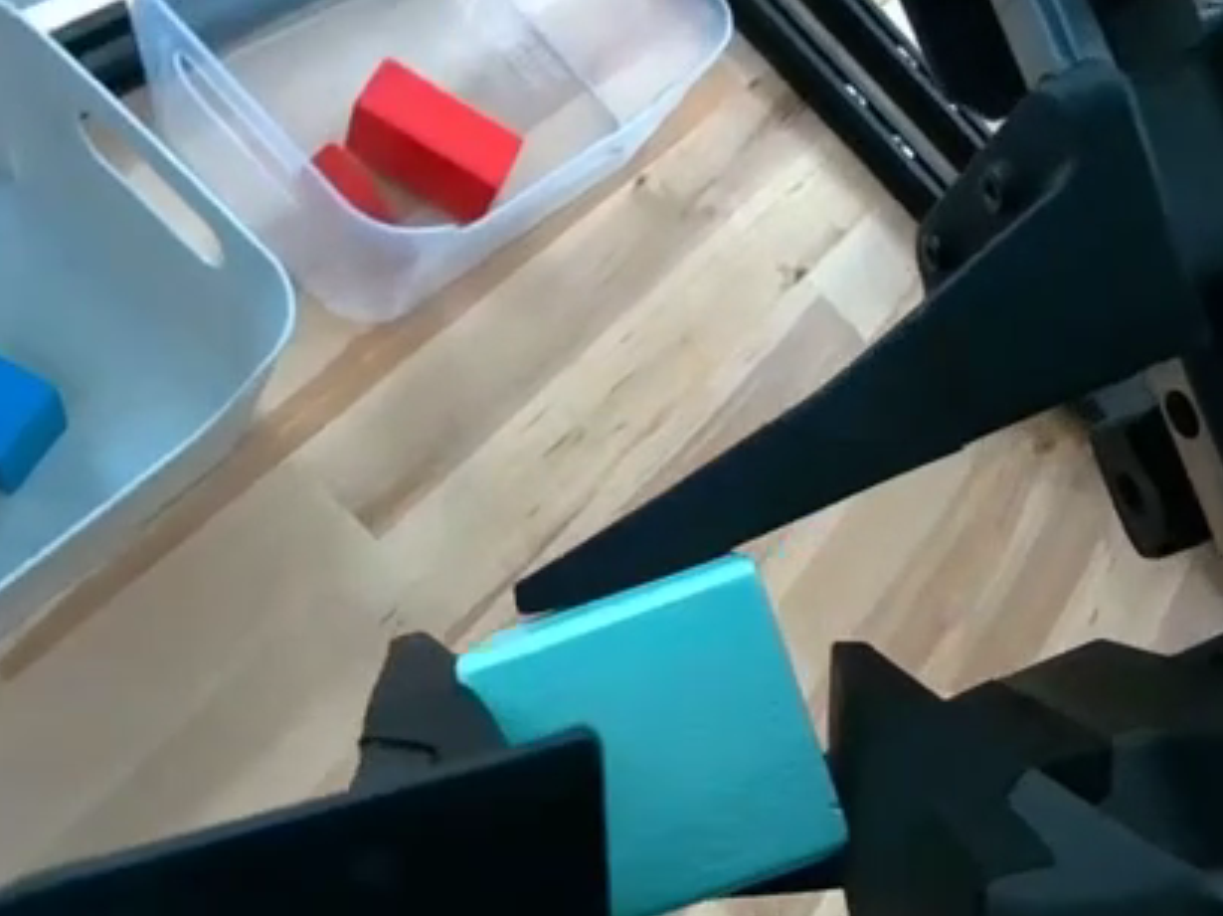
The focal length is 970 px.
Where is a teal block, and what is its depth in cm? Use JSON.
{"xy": [639, 702], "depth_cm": 9.2}
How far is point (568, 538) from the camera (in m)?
0.38
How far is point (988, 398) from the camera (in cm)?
10.3
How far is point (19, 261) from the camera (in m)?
0.32
